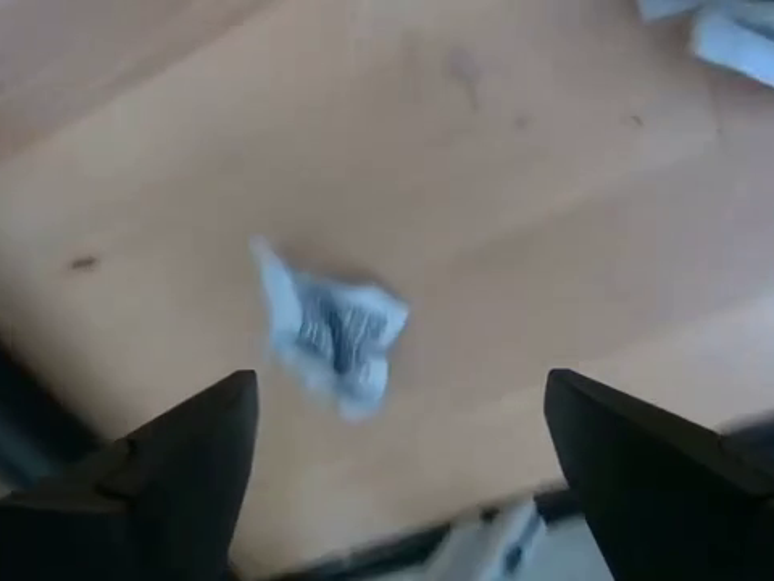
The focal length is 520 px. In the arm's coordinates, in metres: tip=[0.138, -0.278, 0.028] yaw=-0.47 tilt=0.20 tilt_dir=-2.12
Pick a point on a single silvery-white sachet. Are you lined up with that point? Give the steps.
Single silvery-white sachet: at (332, 330)
Going straight down, the gripper lands at: (393, 327)
Error right in the image ≈ -0.015 m
Error up in the image ≈ 0.000 m
Image right, in the arm's axes = (cos(yaw), sin(yaw)) = (cos(-0.47), sin(-0.47)) = (0.892, -0.453)
Image up, in the arm's axes = (-sin(yaw), cos(yaw)) = (0.453, 0.892)
Move = error right × image right + error up × image up = -0.015 × (0.892, -0.453) + 0.000 × (0.453, 0.892) = (-0.013, 0.007) m
Goal = tip + move = (0.138, -0.278) + (-0.013, 0.007) = (0.125, -0.271) m
Distance to move = √((-0.013)² + 0.007²) = 0.015 m
Lined up (within 0.02 m)? 0.015 < 0.02, so yes
